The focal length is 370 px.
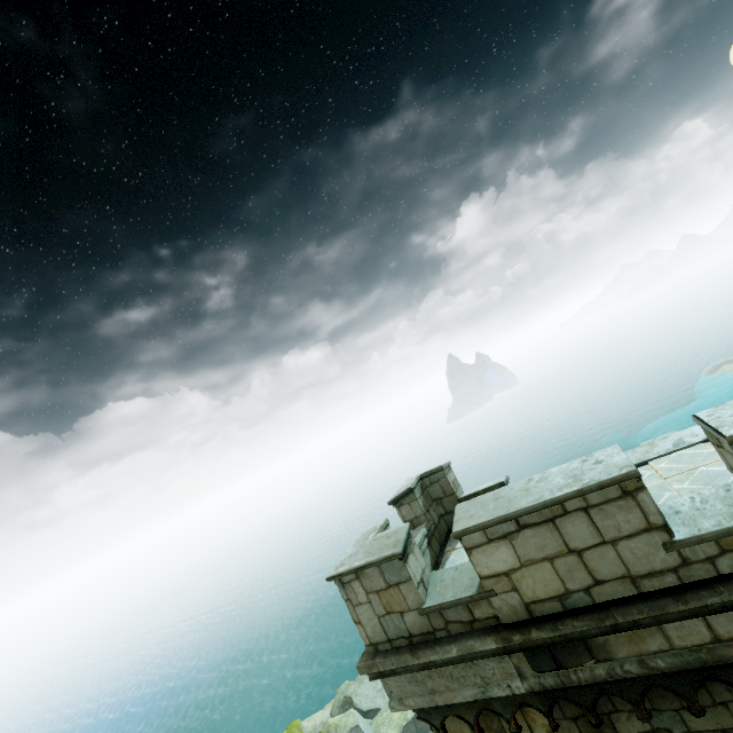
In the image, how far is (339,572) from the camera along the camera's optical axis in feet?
17.8

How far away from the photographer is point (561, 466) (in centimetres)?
461

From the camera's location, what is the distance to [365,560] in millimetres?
5289

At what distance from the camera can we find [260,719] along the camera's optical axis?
5184cm

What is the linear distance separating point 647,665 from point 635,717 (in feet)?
2.99

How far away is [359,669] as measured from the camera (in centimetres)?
527

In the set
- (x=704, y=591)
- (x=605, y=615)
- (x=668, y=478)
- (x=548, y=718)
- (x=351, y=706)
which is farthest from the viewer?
(x=351, y=706)

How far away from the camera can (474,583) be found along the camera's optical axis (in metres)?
4.82

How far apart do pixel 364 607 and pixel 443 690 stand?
56.0 inches

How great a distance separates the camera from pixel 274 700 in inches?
2125

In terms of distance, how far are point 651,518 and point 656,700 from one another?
2.24m

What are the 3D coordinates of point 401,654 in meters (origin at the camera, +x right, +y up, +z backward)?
(0.48, -3.93, -5.00)

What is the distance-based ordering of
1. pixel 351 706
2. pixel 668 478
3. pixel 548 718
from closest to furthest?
pixel 548 718
pixel 668 478
pixel 351 706

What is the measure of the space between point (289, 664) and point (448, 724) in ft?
234

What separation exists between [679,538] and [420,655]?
342 cm

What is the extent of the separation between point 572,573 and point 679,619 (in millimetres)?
988

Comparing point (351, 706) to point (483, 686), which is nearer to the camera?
point (483, 686)

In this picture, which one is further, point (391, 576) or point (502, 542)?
point (391, 576)

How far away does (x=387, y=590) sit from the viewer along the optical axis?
518cm

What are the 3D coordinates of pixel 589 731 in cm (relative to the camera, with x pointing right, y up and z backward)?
(271, -444, -446)

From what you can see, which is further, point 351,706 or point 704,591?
point 351,706

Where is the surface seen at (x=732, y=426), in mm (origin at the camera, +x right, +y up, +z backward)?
(3604, -592, -3609)

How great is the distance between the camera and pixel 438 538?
7.62 metres
